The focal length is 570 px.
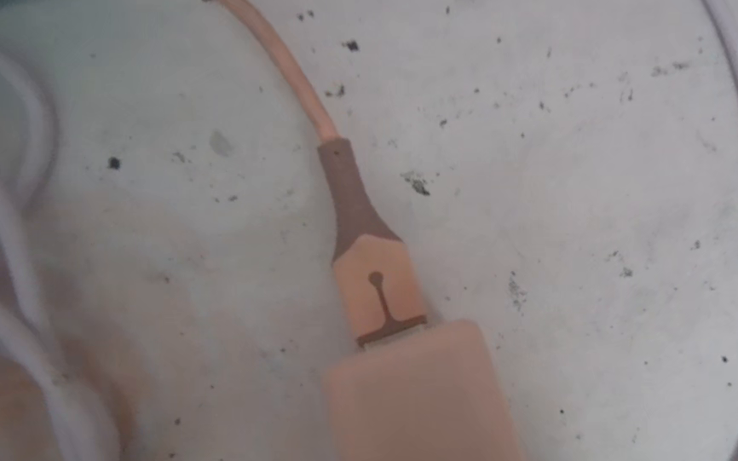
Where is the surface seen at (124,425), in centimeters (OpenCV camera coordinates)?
(-4.5, 3.6, 12.4)

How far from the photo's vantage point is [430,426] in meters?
0.083

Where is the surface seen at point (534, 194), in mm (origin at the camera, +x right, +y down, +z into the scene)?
(38, -8, 128)

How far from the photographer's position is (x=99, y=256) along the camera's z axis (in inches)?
5.09

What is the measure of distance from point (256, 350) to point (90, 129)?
0.165ft

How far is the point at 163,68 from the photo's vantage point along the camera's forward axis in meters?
0.135

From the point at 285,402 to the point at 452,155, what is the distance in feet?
0.198

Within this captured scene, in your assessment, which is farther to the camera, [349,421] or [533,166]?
[533,166]

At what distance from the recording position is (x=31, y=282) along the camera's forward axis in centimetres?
12.3

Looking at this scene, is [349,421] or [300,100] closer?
[349,421]

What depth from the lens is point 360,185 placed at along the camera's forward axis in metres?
0.121

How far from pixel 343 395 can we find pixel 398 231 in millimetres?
49

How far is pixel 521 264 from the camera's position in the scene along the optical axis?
0.411 feet

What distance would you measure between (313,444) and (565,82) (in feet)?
0.306

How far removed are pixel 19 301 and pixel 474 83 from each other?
0.312 ft

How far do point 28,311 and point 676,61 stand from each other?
5.62 inches

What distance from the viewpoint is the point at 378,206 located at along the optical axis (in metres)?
0.129

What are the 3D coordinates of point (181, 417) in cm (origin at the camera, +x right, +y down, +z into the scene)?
(-3.5, 3.5, 12.3)

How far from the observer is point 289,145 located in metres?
0.132

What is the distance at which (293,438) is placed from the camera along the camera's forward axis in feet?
0.399

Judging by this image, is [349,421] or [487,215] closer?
[349,421]
